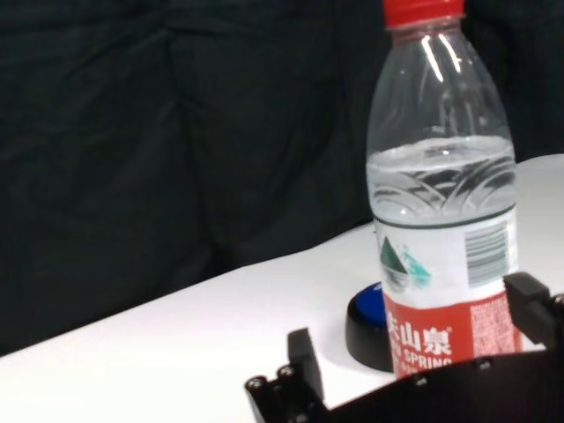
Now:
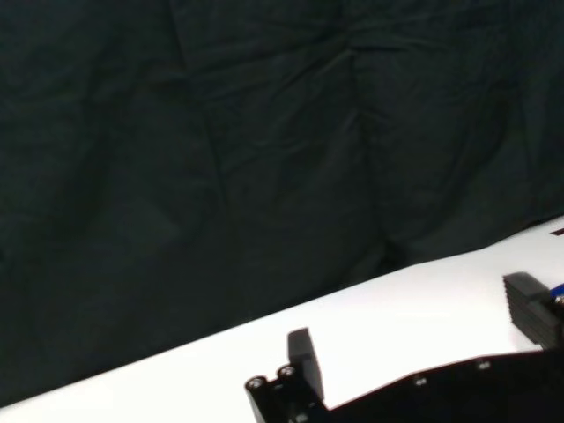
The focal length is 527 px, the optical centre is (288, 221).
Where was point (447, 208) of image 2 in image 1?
[275, 208]
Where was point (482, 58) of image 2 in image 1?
[307, 53]
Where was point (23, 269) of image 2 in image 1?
out of view
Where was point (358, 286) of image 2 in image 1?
[179, 293]
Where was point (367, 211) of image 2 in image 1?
[190, 210]
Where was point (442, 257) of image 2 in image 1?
[271, 259]
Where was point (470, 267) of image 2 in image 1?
[295, 269]
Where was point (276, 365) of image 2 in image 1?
[64, 393]
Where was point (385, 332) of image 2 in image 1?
[197, 346]
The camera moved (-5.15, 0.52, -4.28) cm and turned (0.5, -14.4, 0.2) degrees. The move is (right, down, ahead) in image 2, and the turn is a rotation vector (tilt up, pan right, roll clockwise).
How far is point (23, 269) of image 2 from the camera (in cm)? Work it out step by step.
In image 1: out of view, so can't triangulate
Depth ≈ 47.5 cm
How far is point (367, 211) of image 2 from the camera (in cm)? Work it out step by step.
In image 1: (190, 210)
Lens distortion: small
With the camera's turn undone = (190, 210) rotated by (-0.5, 14.4, -0.2) degrees = (324, 215)
Shift in x = 324 − 367 = -43 px
Pixels from centre = 324 − 288 = 36 px
Depth = (focal length × move right − pixels from centre × move ahead) ÷ shift = (527 × (-5.15) − 36 × (-4.28)) ÷ (-43) = (-2714.05 − (-154.08)) ÷ (-43) = -2559.97 ÷ (-43) = 59.5 cm
